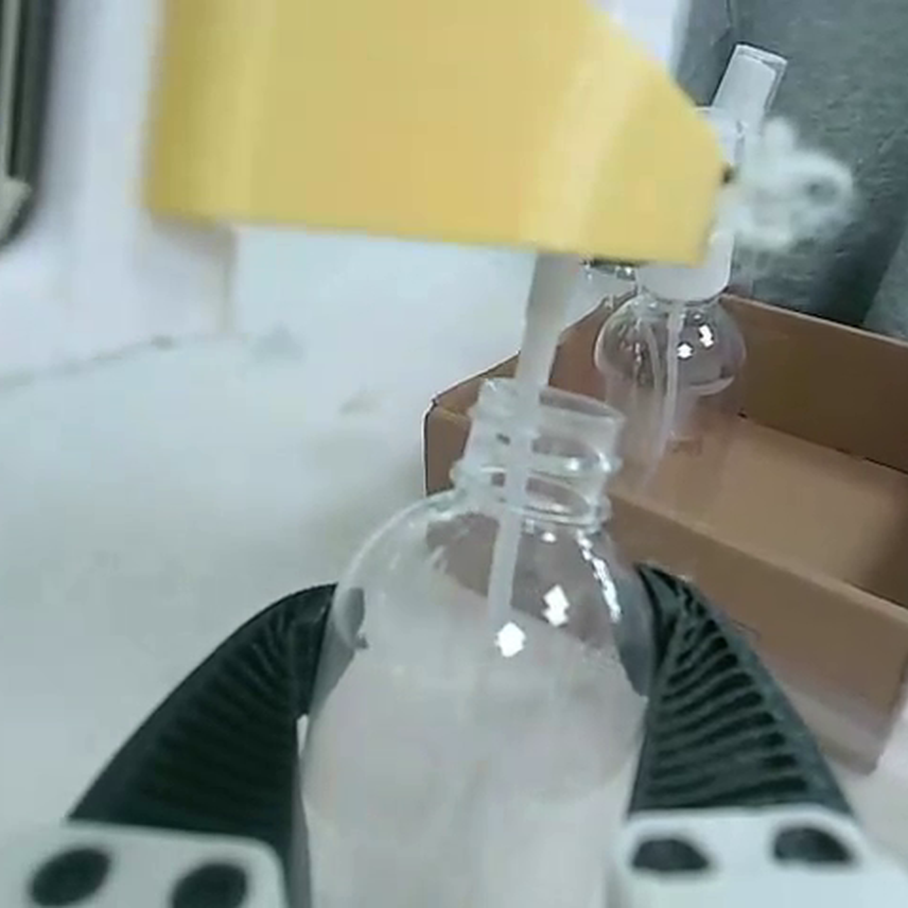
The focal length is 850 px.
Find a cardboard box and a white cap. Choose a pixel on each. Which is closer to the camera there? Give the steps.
Cardboard box: pixel (876, 453), depth: about 33.7 cm
White cap: pixel (670, 282), depth: about 21.5 cm
Comparison: 21.5 < 33.7
Answer: white cap
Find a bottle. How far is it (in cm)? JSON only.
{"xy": [477, 727], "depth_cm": 11.3}
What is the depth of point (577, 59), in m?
0.07
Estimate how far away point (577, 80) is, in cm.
7.2
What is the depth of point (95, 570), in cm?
27.7
